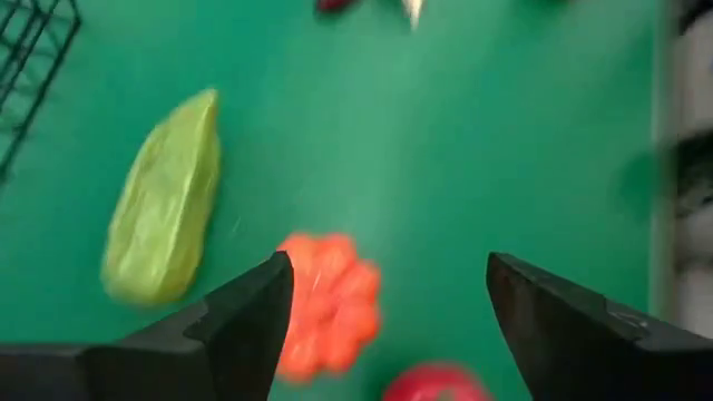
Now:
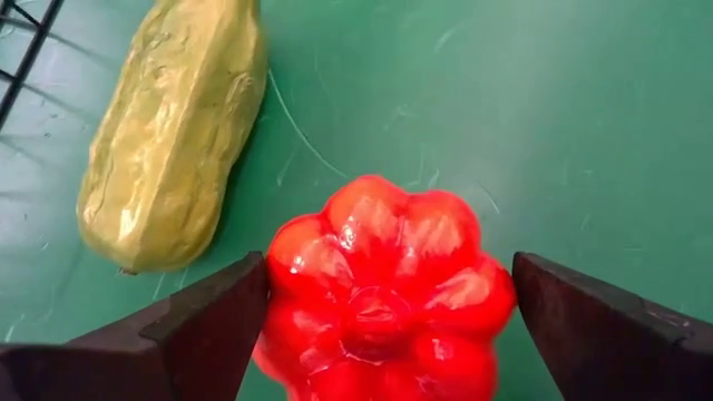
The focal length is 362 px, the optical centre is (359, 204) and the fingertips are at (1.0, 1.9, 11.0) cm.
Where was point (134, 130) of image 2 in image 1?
[147, 217]
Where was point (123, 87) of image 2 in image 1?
[134, 188]
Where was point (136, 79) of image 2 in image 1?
[146, 184]
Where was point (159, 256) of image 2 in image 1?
[168, 294]
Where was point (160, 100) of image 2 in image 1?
[165, 197]
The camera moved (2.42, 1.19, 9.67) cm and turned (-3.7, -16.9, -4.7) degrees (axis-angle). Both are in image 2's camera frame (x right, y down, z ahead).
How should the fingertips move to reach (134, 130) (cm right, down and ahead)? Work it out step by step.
In image 1: (147, 217)
Lens distortion: small
With the camera's turn undone = (147, 217) rotated by (3.7, 16.9, 4.7) degrees = (273, 182)
Shift in x = 273 - 134 = 139 px
Pixels from centre = 273 - 359 = -86 px
Depth = (focal length * move right - pixels from centre * move ahead) / shift = (362 * 2.42 - (-86) * 9.67) / 139 = (876.04 - (-831.62)) / 139 = 1707.66 / 139 = 12.3 cm
Right of the camera: about -7.8 cm
Down from the camera: about -2.5 cm
From the fingertips = (right, down, depth) - fingertips = (-7.8, -2.5, 12.3) - (1.0, 1.9, 11.0) = (-8.8, -4.4, 1.3) cm
Would closing now pinch that exact spot? no
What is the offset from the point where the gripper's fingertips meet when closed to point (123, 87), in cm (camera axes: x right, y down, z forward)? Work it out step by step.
In image 1: (134, 188)
Lens distortion: small
With the camera's turn undone = (134, 188) rotated by (3.7, 16.9, 4.7) degrees = (264, 155)
Shift in x = 264 - 123 = 141 px
Pixels from centre = 264 - 359 = -95 px
Depth = (focal length * move right - pixels from centre * move ahead) / shift = (362 * 2.42 - (-95) * 9.67) / 141 = (876.04 - (-918.65)) / 141 = 1794.69 / 141 = 12.7 cm
Right of the camera: about -8.4 cm
Down from the camera: about -4.2 cm
From the fingertips = (right, down, depth) - fingertips = (-8.4, -4.2, 12.7) - (1.0, 1.9, 11.0) = (-9.4, -6.1, 1.7) cm
Would closing now pinch that exact spot? no
